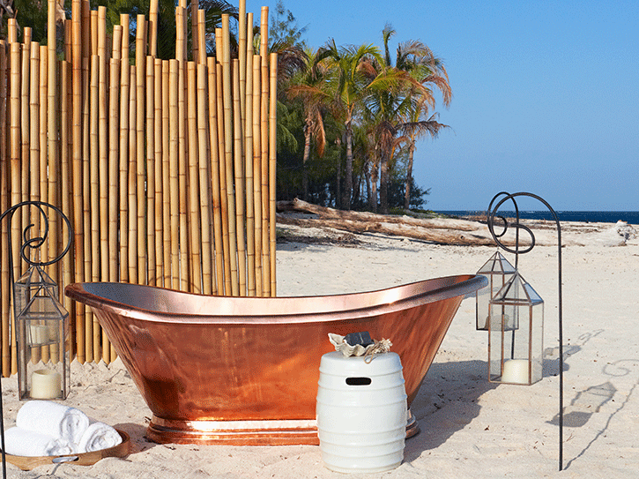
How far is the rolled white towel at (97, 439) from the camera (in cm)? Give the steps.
Edges: (77, 447), (122, 438)
Physical size ≈ 18.8 cm
Apparent size = √((122 - 77)² + (447 - 438)²) = 46 px
Focal length ≈ 660 px
Depth = focal length × physical size / apparent size = 660 × 18.8 / 46 = 269.7 cm
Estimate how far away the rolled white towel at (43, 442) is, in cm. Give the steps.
Edges: (4, 440), (73, 450)
Physical size ≈ 27.9 cm
Apparent size = √((73 - 4)² + (450 - 440)²) = 70 px
Depth = focal length × physical size / apparent size = 660 × 27.9 / 70 = 263.1 cm
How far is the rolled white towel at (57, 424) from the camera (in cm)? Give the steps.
Edges: (19, 409), (86, 429)
Physical size ≈ 28.6 cm
Apparent size = √((86 - 19)² + (429 - 409)²) = 70 px
Depth = focal length × physical size / apparent size = 660 × 28.6 / 70 = 269.7 cm
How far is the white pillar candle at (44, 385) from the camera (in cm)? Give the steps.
Edges: (31, 383), (61, 383)
Physical size ≈ 13.3 cm
Apparent size = 61 - 31 = 30 px
Depth = focal length × physical size / apparent size = 660 × 13.3 / 30 = 292.6 cm
